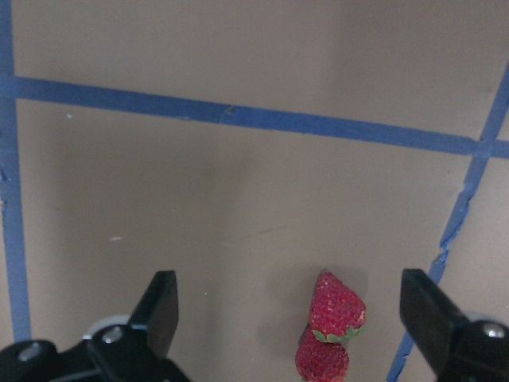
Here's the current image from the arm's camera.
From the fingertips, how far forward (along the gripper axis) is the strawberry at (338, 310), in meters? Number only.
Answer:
0.037
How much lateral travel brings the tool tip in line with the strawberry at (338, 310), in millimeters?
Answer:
right 30
